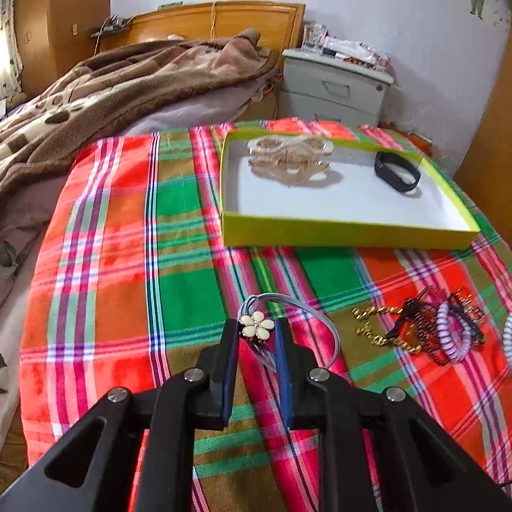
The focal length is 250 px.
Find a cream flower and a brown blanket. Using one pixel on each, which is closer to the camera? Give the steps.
Cream flower: at (257, 327), depth ≈ 12.1 cm
Brown blanket: at (61, 133), depth ≈ 31.9 cm
Comparison: 12.1 < 31.9
Closer to the camera: cream flower
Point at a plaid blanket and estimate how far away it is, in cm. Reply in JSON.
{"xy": [136, 281], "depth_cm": 17.3}
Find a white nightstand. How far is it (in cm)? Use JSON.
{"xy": [319, 87], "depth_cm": 73.2}
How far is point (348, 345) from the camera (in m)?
0.156
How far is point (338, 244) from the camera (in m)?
0.201
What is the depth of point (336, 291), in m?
0.182
